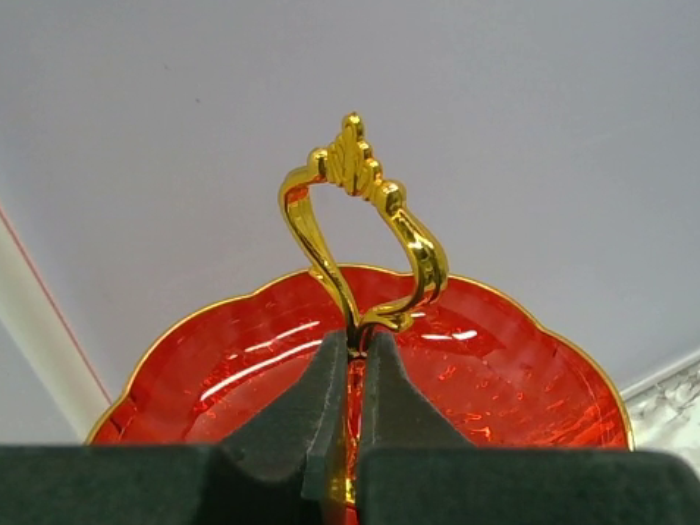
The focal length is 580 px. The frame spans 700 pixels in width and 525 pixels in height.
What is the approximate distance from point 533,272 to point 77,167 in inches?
13.92

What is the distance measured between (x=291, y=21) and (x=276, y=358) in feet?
0.65

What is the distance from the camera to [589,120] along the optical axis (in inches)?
17.13

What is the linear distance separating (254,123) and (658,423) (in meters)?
0.50

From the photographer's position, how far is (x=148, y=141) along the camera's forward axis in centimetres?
31.5

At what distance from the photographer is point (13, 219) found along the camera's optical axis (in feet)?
1.00

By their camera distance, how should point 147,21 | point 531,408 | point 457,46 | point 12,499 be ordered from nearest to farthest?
point 12,499 → point 531,408 → point 147,21 → point 457,46

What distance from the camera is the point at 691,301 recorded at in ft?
1.98

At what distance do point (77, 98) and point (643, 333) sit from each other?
56.0 cm

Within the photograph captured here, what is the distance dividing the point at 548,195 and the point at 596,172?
0.169 ft

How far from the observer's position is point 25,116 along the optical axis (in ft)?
0.94

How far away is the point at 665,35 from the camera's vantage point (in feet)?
1.39

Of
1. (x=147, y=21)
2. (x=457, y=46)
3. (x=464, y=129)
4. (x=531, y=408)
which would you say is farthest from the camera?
(x=464, y=129)

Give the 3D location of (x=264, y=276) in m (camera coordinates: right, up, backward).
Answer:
(-0.056, -0.009, -0.385)

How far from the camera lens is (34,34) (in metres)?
0.27

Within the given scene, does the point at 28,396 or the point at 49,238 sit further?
the point at 28,396

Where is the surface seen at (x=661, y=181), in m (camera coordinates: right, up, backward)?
(0.282, 0.074, -0.502)

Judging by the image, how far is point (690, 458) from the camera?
20.78 inches

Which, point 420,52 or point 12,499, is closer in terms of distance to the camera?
point 12,499

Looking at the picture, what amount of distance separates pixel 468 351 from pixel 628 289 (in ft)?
1.38

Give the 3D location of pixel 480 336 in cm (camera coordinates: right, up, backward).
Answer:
(4.7, -2.7, -20.3)

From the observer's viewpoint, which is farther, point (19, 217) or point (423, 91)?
point (423, 91)

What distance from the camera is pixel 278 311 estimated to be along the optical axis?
211mm
